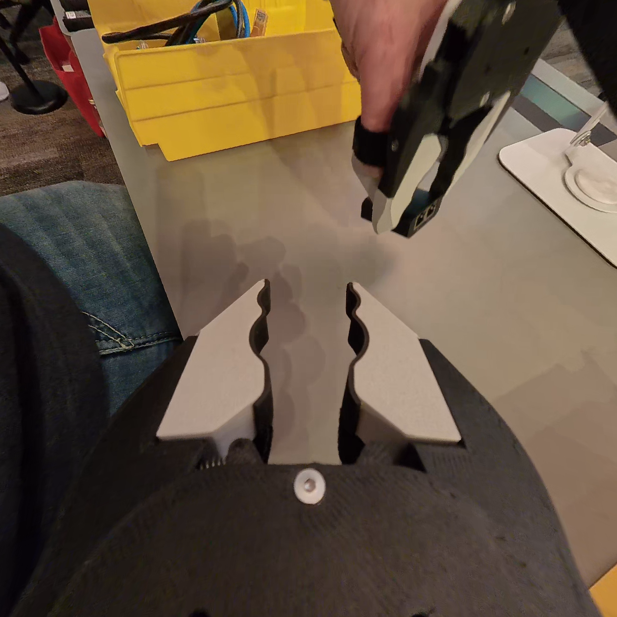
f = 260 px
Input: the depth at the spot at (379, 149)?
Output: 166 millimeters.
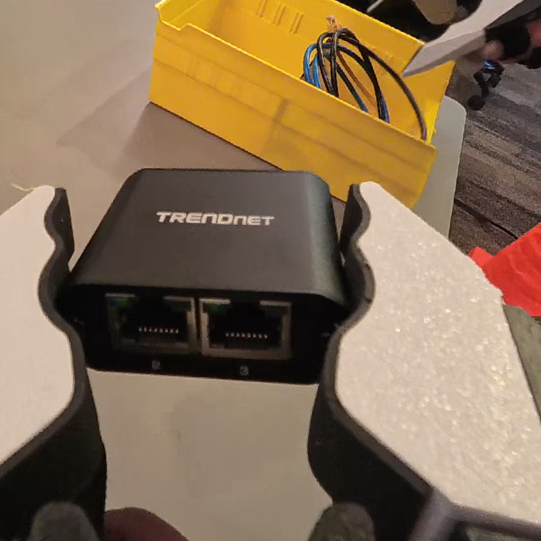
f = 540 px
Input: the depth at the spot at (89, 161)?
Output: 454 millimeters.
